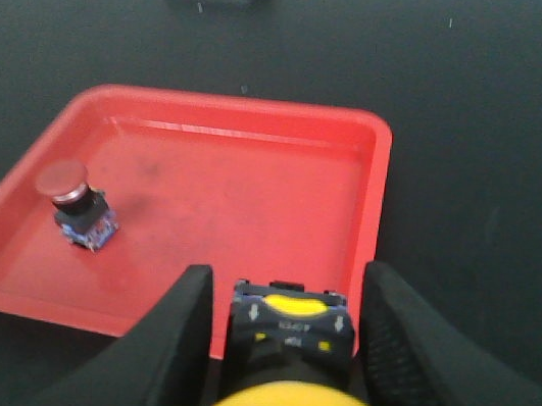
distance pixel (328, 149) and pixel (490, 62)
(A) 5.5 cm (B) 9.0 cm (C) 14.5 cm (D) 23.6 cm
(D)
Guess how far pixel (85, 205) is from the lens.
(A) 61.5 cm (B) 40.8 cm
(B)
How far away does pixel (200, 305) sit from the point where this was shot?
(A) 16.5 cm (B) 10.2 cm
(B)
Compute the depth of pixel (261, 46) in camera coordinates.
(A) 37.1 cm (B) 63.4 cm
(B)
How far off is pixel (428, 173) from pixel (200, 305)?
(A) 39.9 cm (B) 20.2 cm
(A)
